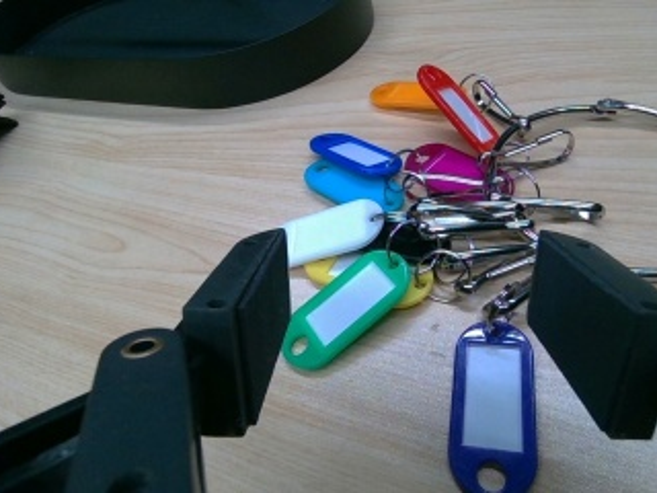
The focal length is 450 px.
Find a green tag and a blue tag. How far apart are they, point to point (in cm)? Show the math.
Green tag: pixel (341, 313), depth ≈ 13.8 cm
Blue tag: pixel (493, 420), depth ≈ 11.5 cm
Gap in the image plane ≈ 4.7 cm
Depth gap = 13.8 - 11.5 = 2.3 cm
Distance = √(gap in the image plane² + depth gap²) = √(4.7² + 2.3²) = 5.2 cm
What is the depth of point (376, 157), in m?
0.181
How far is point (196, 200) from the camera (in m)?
0.195
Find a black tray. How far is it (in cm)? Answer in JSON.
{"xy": [128, 60], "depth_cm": 23.4}
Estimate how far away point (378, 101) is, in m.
0.213
